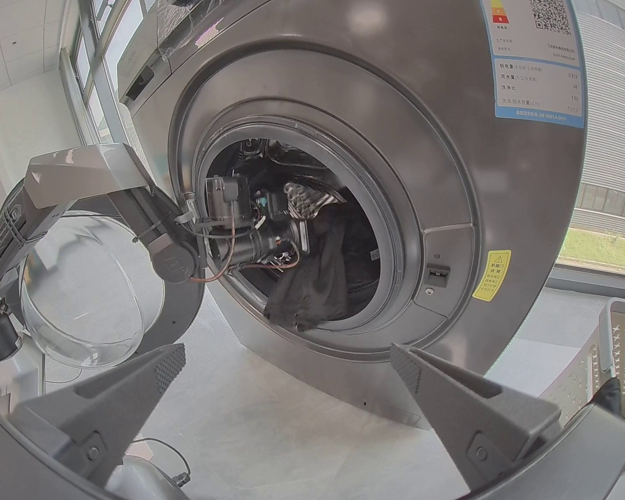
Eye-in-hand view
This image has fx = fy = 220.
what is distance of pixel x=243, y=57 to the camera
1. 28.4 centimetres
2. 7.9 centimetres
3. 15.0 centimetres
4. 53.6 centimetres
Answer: 3. 15.0 centimetres
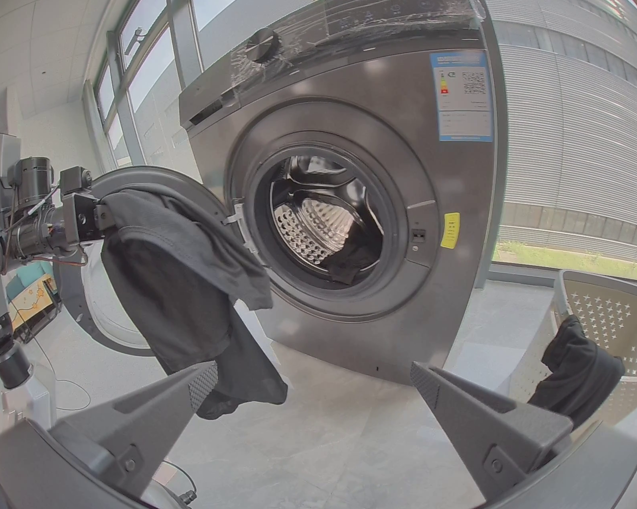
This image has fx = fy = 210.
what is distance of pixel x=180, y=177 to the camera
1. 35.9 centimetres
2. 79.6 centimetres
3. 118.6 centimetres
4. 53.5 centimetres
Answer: 1. 35.9 centimetres
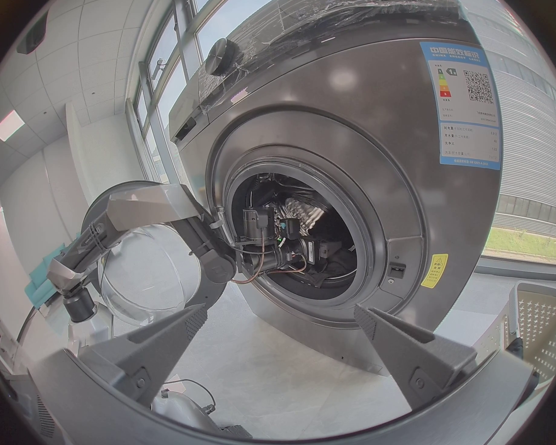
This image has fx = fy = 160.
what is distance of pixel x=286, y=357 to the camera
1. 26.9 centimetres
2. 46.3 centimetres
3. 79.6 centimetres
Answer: 2. 46.3 centimetres
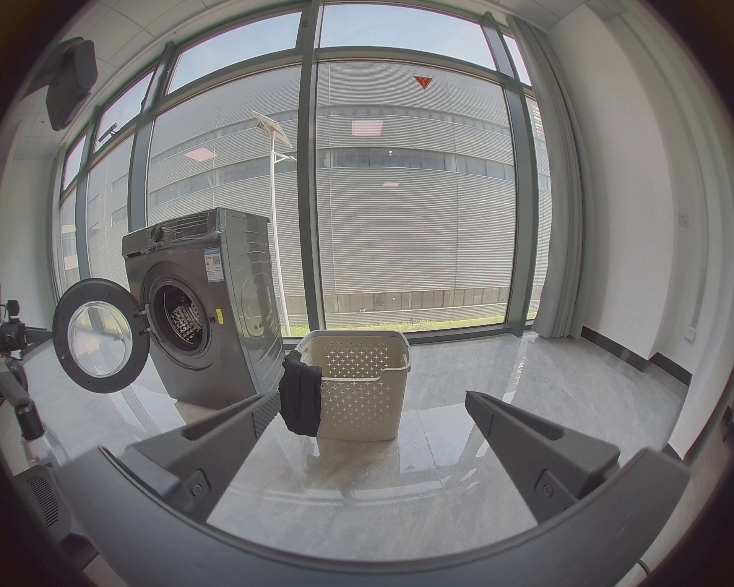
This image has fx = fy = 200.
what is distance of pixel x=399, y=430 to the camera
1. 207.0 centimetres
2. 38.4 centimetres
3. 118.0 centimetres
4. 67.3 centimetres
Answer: 4. 67.3 centimetres
